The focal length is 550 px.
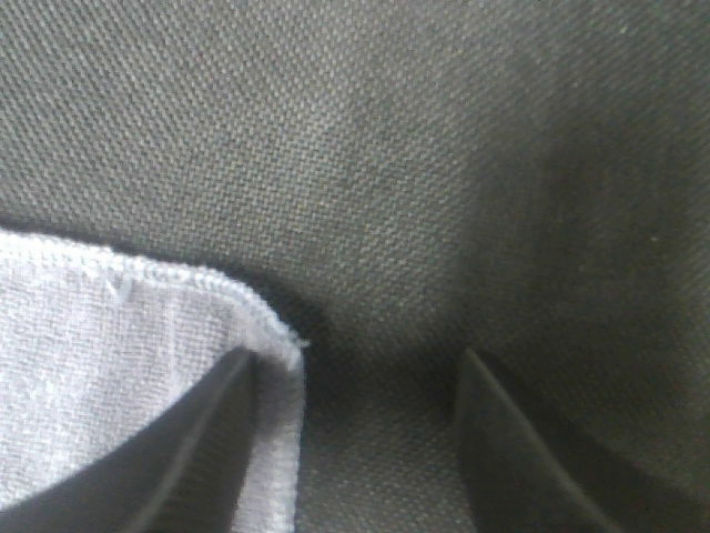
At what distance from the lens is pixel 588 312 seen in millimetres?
123

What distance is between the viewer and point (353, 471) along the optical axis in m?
0.12

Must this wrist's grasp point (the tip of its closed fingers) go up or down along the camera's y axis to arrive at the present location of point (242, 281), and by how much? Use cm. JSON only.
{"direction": "up", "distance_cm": 2.4}

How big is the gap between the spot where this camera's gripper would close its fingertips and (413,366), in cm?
1.4

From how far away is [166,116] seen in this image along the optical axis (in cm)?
12.2

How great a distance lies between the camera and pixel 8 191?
124 mm

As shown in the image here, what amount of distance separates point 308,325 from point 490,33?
0.07 metres

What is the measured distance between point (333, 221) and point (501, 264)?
38 millimetres

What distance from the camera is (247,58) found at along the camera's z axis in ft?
0.40

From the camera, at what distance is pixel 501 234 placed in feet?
0.40

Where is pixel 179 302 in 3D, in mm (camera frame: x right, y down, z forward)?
(-39, 12, 123)

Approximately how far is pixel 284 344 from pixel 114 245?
0.04m

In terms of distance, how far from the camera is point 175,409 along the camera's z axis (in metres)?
0.09

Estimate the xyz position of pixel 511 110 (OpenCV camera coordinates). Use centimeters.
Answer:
(3.4, -3.0, 12.2)

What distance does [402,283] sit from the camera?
12.3 centimetres

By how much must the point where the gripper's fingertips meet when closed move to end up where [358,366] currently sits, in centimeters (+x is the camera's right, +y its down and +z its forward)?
(0.1, -0.5, 0.3)

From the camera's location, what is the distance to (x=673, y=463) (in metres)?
0.12

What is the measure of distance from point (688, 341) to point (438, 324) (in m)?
0.06

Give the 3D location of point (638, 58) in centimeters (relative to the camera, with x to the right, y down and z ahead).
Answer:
(6.1, -4.1, 12.2)

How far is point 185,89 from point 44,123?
3.2cm

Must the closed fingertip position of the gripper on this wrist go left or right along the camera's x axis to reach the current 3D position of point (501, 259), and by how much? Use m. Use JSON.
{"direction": "right", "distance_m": 0.032}

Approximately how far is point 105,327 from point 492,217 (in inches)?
3.48
